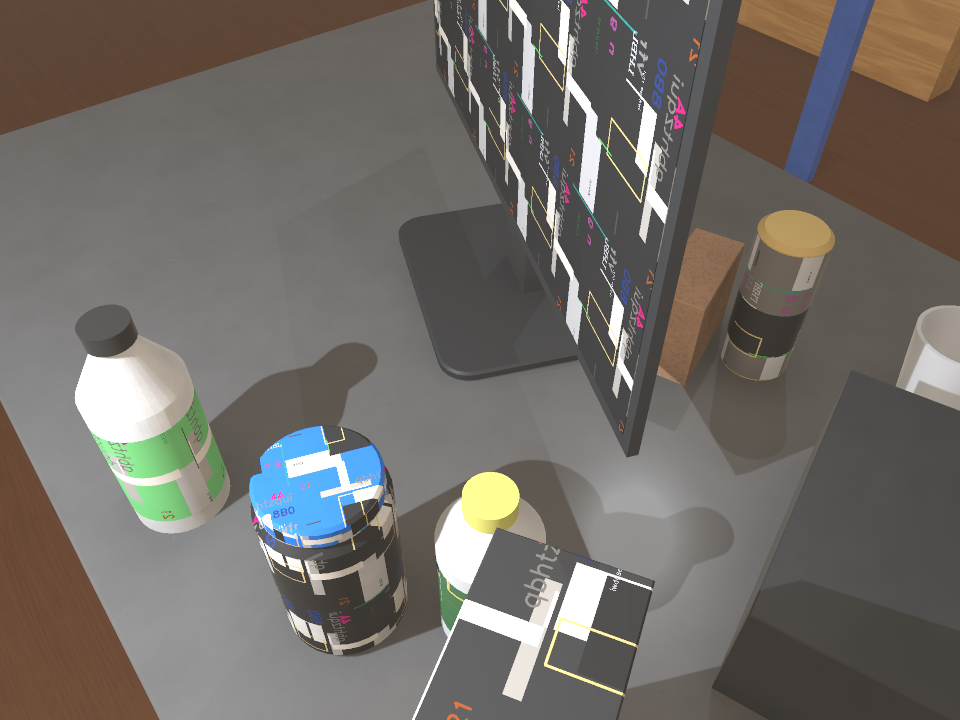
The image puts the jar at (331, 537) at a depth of 397 millimeters.
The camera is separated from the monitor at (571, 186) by 498 millimeters.
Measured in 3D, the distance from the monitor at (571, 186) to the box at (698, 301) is 153 millimeters.
